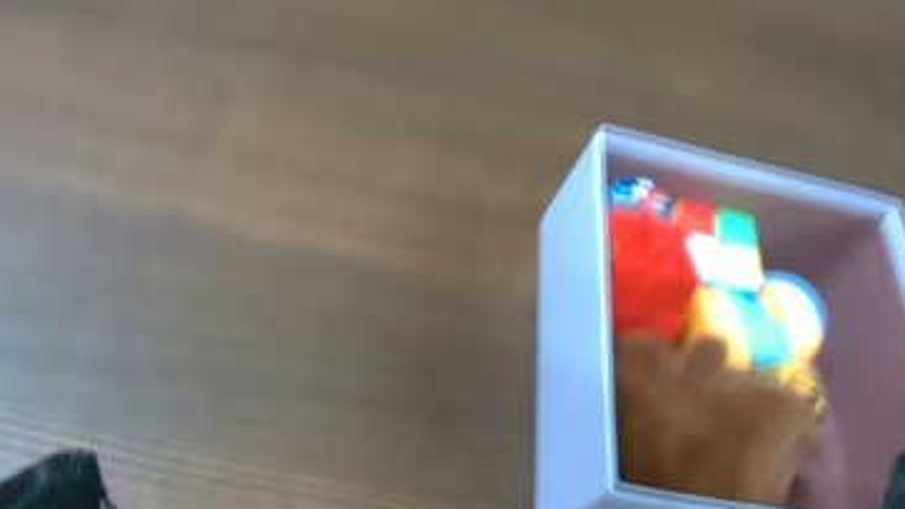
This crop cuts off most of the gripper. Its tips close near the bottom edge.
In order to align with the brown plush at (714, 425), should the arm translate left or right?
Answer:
right
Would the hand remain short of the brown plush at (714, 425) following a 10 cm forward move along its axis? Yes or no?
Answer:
Yes.
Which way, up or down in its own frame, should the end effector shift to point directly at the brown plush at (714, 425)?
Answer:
Down.
